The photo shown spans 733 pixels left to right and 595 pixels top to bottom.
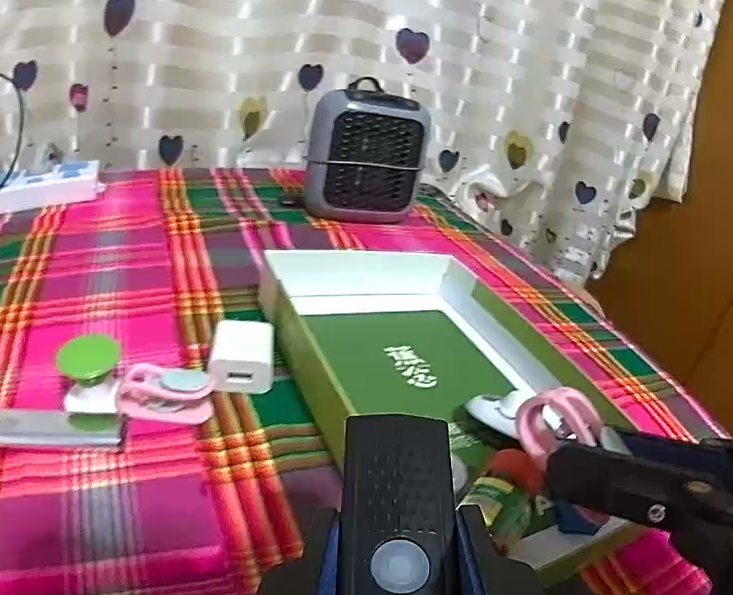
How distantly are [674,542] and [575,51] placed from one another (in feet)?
2.95

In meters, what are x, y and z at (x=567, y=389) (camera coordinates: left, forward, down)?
(-0.066, 0.152, 0.029)

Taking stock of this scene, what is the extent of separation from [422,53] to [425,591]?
844 mm

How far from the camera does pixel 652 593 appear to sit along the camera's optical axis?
0.17 m

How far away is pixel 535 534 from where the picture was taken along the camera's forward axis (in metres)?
0.20

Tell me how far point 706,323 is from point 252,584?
3.402 feet

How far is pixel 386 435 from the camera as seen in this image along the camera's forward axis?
0.394 ft

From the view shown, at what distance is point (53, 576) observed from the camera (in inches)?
5.39

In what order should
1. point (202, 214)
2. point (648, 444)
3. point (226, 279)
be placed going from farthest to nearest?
point (202, 214) > point (226, 279) > point (648, 444)

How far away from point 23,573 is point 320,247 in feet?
1.12

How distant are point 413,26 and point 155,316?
682 millimetres

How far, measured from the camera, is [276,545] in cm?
17.5

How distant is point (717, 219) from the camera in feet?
2.78

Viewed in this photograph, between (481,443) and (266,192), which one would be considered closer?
(481,443)

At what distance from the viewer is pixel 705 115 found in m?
0.85

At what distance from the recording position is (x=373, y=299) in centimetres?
35.7

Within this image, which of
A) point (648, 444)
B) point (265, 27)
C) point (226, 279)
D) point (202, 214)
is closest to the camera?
point (648, 444)

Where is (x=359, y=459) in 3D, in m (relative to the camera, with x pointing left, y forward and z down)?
(0.002, 0.115, 0.038)

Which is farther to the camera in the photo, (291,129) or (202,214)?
(291,129)

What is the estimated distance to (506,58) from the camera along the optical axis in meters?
0.81

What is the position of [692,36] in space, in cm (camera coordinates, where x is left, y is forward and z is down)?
(-65.3, 78.1, -59.2)

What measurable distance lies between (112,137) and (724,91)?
44.54 inches

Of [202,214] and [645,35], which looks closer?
[202,214]
